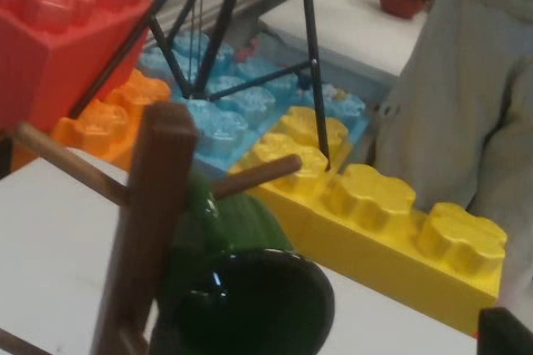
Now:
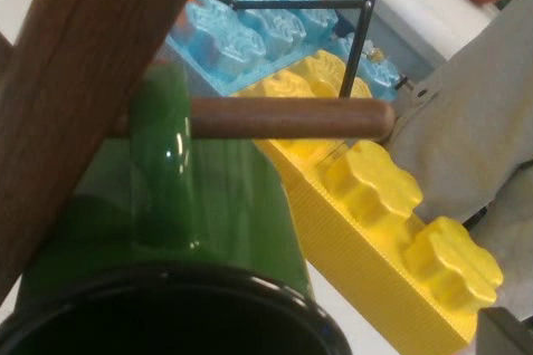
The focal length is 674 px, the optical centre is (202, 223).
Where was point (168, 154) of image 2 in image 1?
[207, 210]
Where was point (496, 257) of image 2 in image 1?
[493, 219]
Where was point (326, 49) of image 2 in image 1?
[296, 104]
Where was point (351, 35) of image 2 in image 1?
[311, 86]
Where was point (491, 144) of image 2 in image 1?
[453, 132]
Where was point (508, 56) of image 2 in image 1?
[439, 60]
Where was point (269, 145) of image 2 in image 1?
[276, 196]
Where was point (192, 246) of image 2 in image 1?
[231, 246]
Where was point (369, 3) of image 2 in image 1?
[314, 61]
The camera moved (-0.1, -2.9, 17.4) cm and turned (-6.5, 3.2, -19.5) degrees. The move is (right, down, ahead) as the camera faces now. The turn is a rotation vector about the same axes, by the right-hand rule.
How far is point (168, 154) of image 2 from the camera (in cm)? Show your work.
In image 1: (207, 210)
Lens distortion: small
Without the rotation = (207, 210) rotated by (6.5, -3.2, 19.5) degrees = (187, 130)
Parallax in y = 130 − 154 = -24 px
Pixels from centre = 130 − 223 = -93 px
Depth = (focal length × move down − pixels from centre × move ahead) ÷ parallax = (674 × (-2.9) − (-93) × 17.4) ÷ (-24) = (-1954.6 − (-1618.2)) ÷ (-24) = -336.4 ÷ (-24) = 14.0 cm
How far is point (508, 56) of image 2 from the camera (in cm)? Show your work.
In image 1: (439, 60)
Lens distortion: small
Without the rotation = (439, 60) rotated by (6.5, -3.2, 19.5) degrees = (458, 66)
Parallax in x = 458 − 508 = -50 px
Pixels from centre = 458 − 202 = 256 px
Depth = (focal length × move right − pixels from centre × move ahead) ÷ parallax = (674 × (-0.1) − 256 × 17.4) ÷ (-50) = (-67.4 − 4454.4) ÷ (-50) = -4521.8 ÷ (-50) = 90.4 cm
